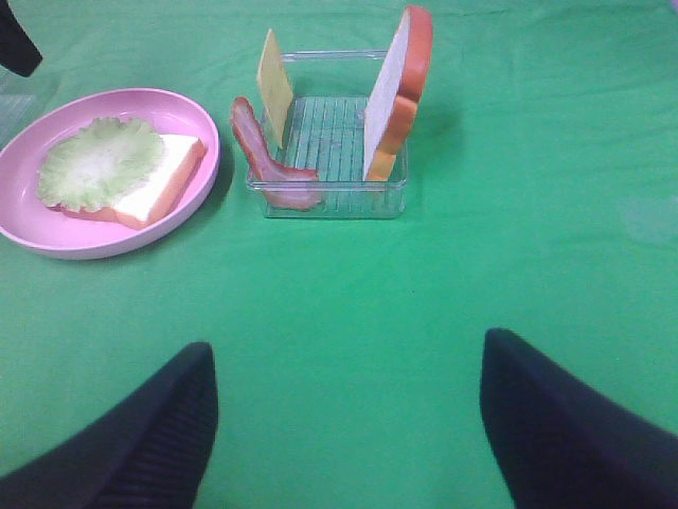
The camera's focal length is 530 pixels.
Operator: tool tip to the plate at (x=43, y=230), distance please
Robot: 17 inches.
